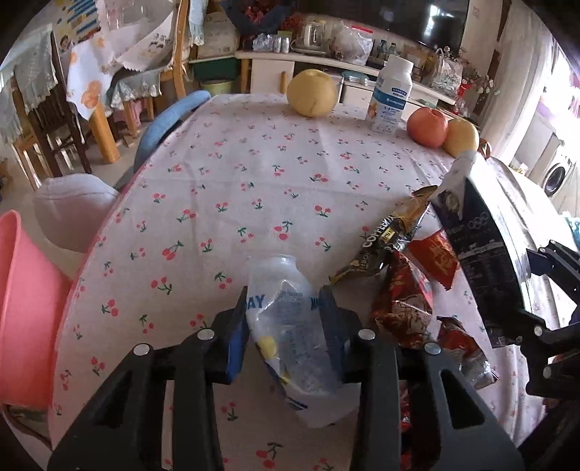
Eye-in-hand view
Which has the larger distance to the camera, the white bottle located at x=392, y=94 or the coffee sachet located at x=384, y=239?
The white bottle, by depth.
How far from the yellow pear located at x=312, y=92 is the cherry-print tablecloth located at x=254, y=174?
Best guess: 17.3 centimeters.
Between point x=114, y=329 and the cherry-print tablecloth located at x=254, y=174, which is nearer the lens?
Should be point x=114, y=329.
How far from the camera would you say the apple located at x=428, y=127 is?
Somewhere near 27.6 centimeters.
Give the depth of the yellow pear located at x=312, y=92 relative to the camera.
Looks like 27.1 centimeters.
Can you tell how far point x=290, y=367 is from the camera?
That's 8.2 centimeters.
